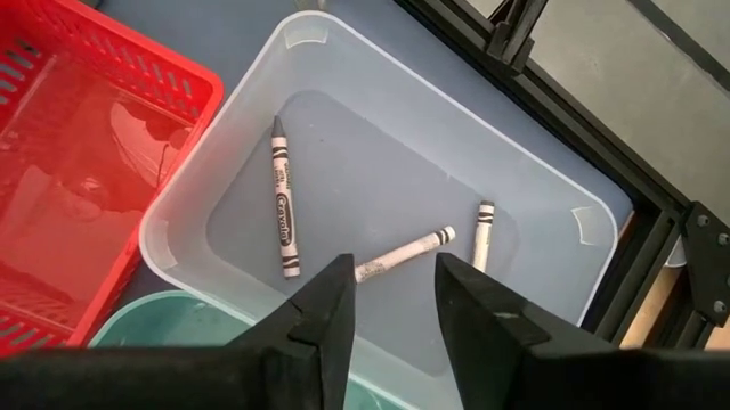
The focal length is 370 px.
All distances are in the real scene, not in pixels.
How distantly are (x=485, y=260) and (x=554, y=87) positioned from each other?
0.112 m

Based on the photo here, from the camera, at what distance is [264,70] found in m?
0.157

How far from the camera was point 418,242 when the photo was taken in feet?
0.723

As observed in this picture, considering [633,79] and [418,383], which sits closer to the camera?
[418,383]

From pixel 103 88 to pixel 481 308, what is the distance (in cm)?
21.6

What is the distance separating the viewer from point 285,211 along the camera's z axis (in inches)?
7.91

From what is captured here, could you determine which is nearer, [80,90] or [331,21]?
[331,21]

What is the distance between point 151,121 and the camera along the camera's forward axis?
197mm

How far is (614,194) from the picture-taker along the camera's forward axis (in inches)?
9.50

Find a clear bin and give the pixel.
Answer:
(536,195)

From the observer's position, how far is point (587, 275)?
179mm

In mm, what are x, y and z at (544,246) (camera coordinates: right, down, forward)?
(106, 25, 215)

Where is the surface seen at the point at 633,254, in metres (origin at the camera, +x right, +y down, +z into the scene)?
(0.171, 0.032, 0.233)

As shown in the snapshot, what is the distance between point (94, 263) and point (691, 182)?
161.0 centimetres

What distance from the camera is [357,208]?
0.216m

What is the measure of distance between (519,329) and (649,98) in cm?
150.5

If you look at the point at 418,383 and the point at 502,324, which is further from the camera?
the point at 418,383

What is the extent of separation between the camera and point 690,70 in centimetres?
124.6
